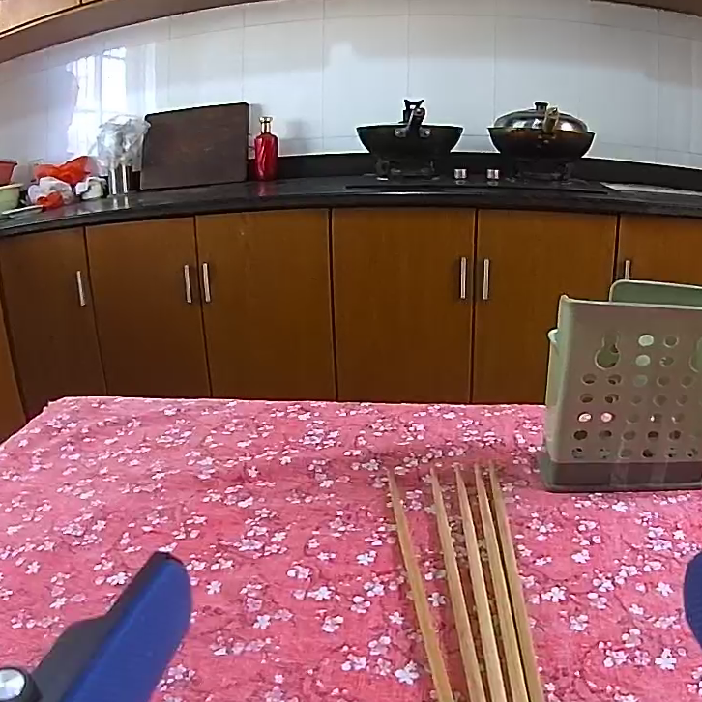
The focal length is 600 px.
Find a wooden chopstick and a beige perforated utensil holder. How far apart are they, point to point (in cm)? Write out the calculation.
Wooden chopstick: pixel (501, 511), depth ≈ 39.2 cm
Beige perforated utensil holder: pixel (640, 366), depth ≈ 38.4 cm
Gap in the image plane ≈ 13.4 cm
Depth gap = 39.2 - 38.4 = 0.8 cm
Total distance = √(gap in the image plane² + depth gap²) = √(13.4² + 0.8²) = 13.4 cm
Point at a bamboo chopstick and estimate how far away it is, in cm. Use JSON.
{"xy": [442, 511], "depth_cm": 38.8}
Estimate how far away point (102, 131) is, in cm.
177.2
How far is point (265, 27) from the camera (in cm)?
177.1
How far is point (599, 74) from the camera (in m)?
1.83
